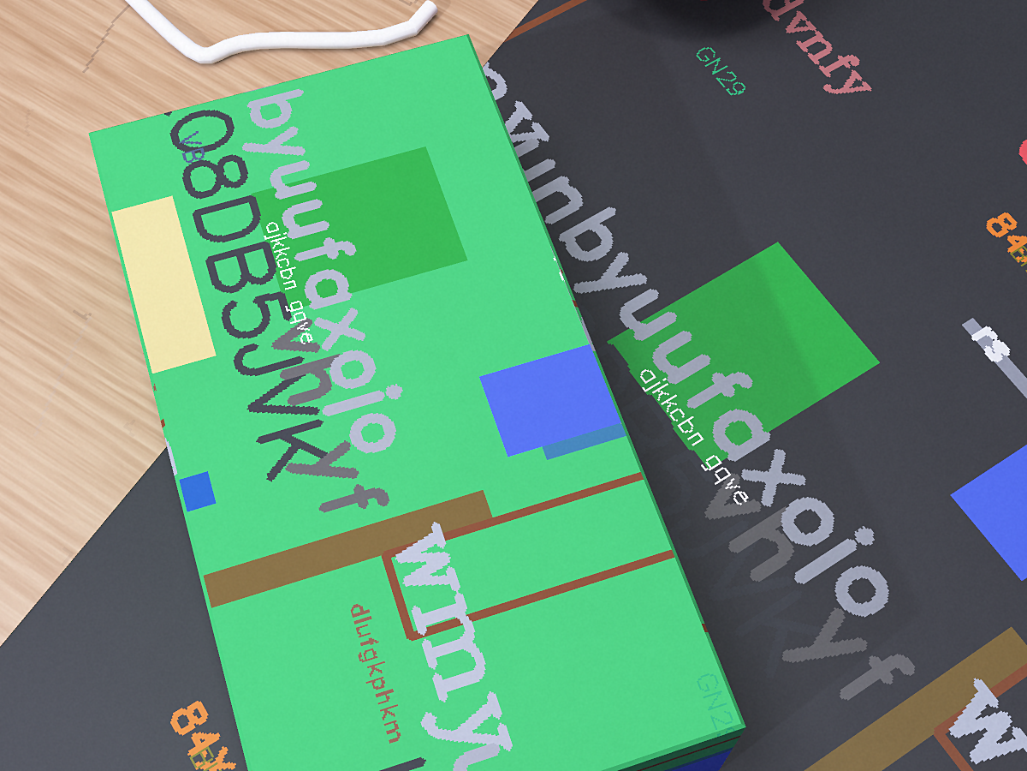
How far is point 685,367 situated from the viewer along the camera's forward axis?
1.160 ft

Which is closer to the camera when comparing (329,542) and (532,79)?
(329,542)

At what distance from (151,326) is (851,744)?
17.2cm

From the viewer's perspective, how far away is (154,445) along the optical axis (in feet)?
1.13

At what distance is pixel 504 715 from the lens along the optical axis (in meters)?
0.28

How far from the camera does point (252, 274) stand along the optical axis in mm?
317

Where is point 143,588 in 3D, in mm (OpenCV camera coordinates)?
(-82, 45, 329)

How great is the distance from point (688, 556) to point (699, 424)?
33 mm

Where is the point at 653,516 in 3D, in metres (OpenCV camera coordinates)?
(0.028, 0.026, 0.294)

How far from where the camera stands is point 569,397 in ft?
1.00

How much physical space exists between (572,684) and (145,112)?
0.20m

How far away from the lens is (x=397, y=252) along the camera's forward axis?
0.32 metres

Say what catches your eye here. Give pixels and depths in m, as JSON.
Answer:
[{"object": "box", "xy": [400, 438], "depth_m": 0.301}]

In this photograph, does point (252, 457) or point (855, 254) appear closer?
point (252, 457)

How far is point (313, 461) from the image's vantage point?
298 millimetres

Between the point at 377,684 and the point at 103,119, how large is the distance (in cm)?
18.2

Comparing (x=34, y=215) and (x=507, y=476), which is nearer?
(x=507, y=476)

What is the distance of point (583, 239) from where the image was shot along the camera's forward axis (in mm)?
369
